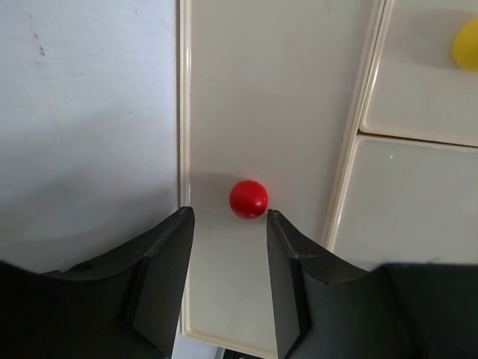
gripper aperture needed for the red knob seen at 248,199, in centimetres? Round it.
about 2 cm

